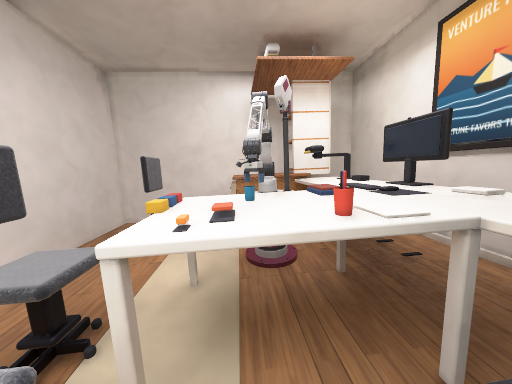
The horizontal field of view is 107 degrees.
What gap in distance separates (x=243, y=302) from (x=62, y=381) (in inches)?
37.13

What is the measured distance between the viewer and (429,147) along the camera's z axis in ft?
4.708

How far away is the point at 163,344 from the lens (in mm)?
1037

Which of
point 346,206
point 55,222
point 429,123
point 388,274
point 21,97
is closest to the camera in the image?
point 346,206

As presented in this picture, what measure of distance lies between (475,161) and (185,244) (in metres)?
2.712

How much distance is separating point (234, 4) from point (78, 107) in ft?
8.210

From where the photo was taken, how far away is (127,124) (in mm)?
3407

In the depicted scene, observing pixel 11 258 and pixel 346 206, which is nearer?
pixel 346 206

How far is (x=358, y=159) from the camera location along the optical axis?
363.3 cm

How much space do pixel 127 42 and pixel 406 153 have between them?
359.9cm

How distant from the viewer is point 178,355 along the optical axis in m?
0.971

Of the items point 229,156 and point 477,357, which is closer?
point 477,357

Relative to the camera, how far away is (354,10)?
2.199 meters

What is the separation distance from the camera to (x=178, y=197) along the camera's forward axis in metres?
1.228

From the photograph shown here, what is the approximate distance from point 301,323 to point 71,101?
146.26 inches

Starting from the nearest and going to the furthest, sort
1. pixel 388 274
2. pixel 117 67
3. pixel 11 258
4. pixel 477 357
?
pixel 477 357 → pixel 388 274 → pixel 11 258 → pixel 117 67

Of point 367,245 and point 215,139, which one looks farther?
point 215,139

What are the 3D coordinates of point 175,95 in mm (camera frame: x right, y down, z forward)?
(-1454, -1744, 3420)

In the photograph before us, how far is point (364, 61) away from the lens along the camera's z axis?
10.870ft

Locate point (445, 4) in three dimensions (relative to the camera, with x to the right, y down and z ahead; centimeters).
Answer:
(202.6, -200.4, 202.3)

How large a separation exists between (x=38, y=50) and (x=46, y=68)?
173mm

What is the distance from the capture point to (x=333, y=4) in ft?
6.899

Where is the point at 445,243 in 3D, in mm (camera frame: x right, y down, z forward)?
(2107, 573, 2104)
